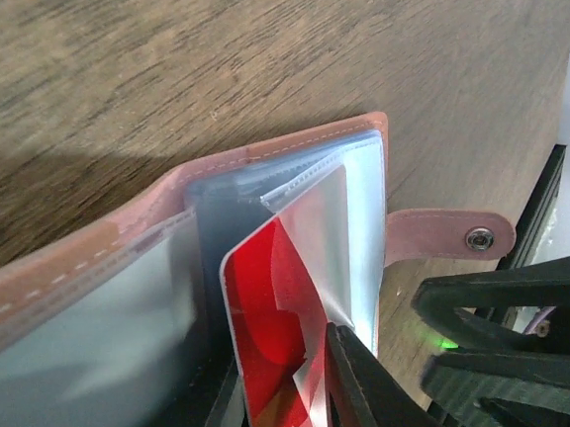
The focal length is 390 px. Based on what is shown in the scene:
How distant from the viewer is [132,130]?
0.067 meters

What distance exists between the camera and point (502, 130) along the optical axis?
0.248m

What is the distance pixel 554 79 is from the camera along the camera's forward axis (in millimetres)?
339

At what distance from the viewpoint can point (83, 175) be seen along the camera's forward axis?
0.207ft

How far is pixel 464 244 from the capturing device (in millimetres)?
141

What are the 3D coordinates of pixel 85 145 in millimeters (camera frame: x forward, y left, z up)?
(62, 32, 11)

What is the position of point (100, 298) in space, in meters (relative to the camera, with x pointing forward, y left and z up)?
(0.063, 0.030, -0.014)

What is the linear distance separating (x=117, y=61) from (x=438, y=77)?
134 mm

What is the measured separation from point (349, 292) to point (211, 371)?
56 millimetres

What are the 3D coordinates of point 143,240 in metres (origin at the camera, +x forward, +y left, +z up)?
(0.069, 0.025, -0.005)

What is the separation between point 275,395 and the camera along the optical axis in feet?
0.266

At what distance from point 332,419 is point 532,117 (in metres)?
0.321

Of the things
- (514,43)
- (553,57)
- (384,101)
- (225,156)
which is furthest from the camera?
(553,57)

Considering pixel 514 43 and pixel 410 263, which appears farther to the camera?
pixel 514 43

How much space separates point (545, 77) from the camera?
0.312 m

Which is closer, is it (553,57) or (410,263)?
(410,263)

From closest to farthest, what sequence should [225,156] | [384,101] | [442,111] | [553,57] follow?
[225,156]
[384,101]
[442,111]
[553,57]

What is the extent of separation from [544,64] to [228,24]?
12.58 inches

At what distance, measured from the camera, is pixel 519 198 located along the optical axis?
0.343 meters

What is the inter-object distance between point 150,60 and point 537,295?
5.45 inches

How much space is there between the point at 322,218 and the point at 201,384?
0.047 m

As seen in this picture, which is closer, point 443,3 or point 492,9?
point 443,3

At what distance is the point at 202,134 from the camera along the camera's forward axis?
7.8cm
